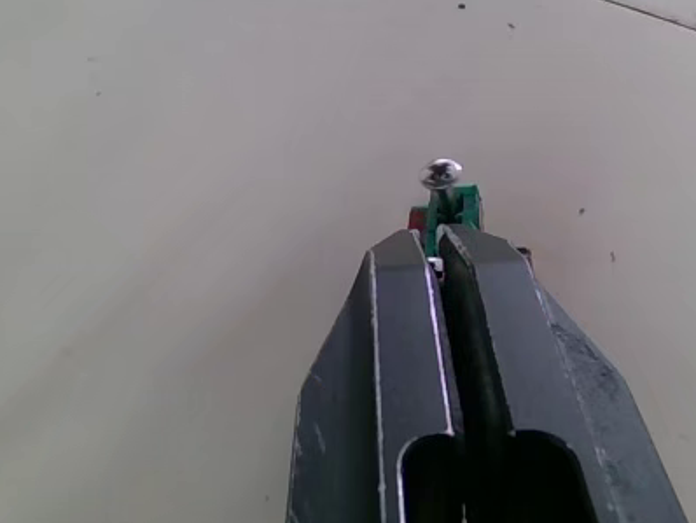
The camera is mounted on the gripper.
- The small upright screw at (441, 175): more than 8 centimetres from the lens or not? Return a boolean.
- true
- How big is the depth gap between the spot at pixel (679, 56) and the spot at pixel (156, 271)?
- 2.5 centimetres
- Tell me the distance from the viewpoint to the spot at pixel (467, 240).
- 8.5 centimetres
- Can you tell how far the spot at pixel (469, 20) is from the camera?
- 16.7 centimetres
- Estimate the camera's range to the spot at pixel (516, 341).
- 6.8 centimetres
